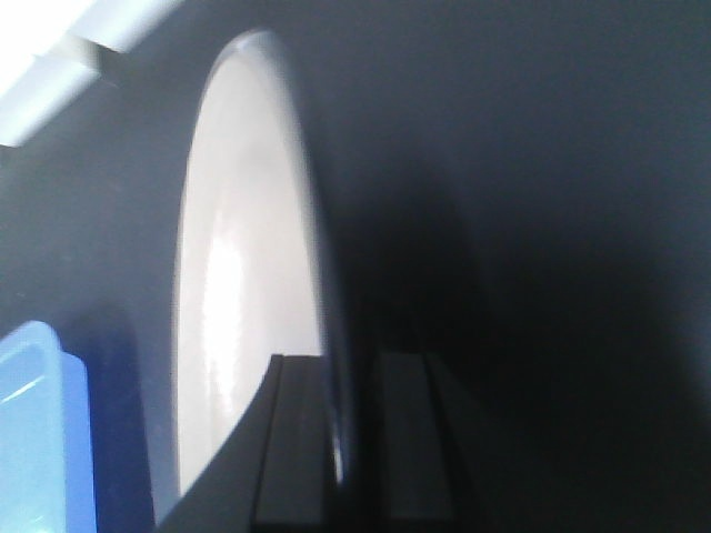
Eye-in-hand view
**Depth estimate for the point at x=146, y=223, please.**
40.3 cm.

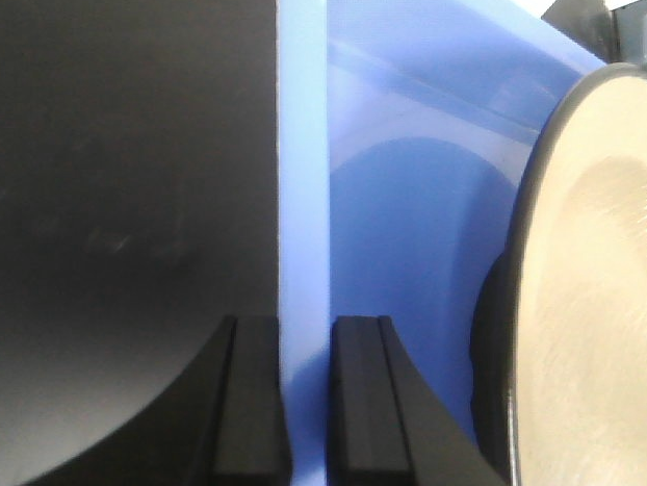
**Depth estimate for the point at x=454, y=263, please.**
22.7 cm.

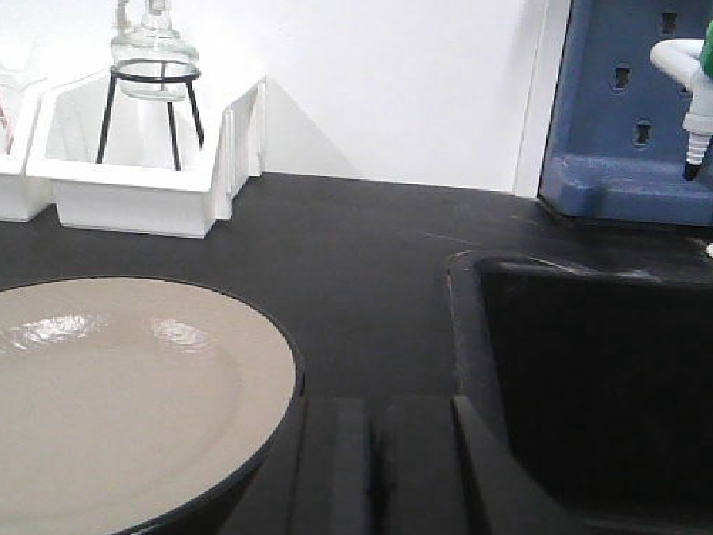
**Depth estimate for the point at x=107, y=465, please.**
33.6 cm.

